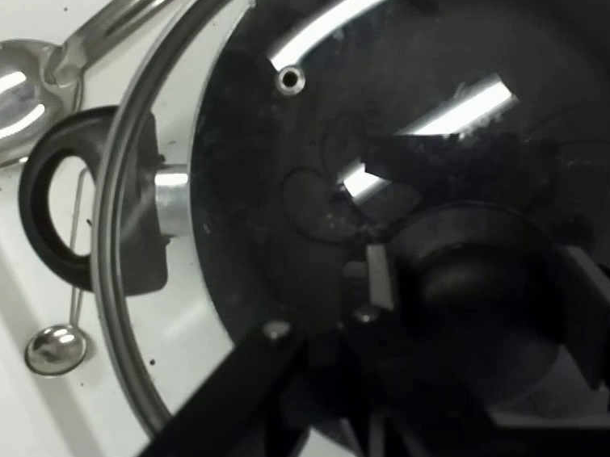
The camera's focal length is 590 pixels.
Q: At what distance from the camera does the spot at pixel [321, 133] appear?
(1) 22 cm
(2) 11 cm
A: (1)
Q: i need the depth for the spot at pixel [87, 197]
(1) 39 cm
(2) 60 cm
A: (1)
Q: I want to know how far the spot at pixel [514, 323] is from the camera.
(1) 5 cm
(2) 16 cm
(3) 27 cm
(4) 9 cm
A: (2)
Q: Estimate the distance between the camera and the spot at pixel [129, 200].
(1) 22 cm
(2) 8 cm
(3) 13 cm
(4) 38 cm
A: (1)
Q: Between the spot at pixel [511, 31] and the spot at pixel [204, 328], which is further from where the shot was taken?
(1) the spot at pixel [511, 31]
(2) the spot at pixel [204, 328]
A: (2)
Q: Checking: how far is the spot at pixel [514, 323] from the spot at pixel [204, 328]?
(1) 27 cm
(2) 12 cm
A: (1)
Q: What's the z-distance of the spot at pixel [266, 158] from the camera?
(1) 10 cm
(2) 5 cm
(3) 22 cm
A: (3)
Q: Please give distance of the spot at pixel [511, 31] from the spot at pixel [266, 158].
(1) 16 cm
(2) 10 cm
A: (2)
